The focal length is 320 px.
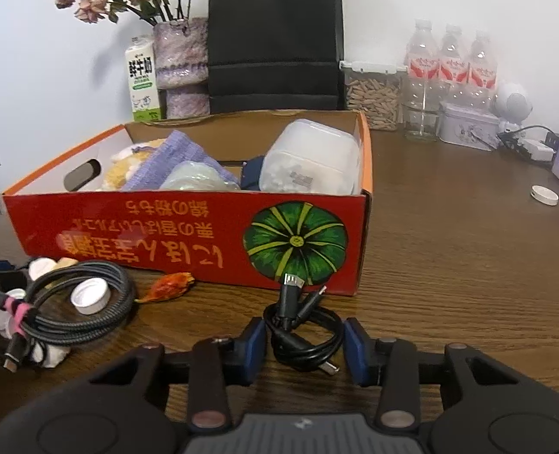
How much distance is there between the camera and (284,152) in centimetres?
22.3

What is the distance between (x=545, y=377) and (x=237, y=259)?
0.654ft

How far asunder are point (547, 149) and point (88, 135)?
1.199 meters

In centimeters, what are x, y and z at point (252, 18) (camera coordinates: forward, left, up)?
(49.7, 5.6, 38.2)

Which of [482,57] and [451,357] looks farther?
[482,57]

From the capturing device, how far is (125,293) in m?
0.189

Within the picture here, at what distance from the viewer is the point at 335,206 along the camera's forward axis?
0.159 metres

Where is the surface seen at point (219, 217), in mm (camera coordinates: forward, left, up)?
(177, 34, 6)

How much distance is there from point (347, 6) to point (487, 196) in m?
0.475

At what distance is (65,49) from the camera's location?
0.733m

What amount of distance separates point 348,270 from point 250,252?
5.8cm

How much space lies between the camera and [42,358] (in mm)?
142

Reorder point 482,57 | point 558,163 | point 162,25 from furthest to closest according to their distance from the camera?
1. point 162,25
2. point 482,57
3. point 558,163

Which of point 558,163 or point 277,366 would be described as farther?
point 558,163

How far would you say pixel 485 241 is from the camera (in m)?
0.235

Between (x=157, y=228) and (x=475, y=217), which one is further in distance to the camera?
(x=475, y=217)

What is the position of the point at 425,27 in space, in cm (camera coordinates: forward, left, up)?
(47.3, -26.2, 38.1)

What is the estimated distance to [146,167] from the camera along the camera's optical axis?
28.7 cm

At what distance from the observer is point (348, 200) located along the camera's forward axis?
0.514ft

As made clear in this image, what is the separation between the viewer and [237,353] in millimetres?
95

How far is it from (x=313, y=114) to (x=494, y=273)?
254 millimetres

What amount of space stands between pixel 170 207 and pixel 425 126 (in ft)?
1.517

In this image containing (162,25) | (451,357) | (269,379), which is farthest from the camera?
(162,25)
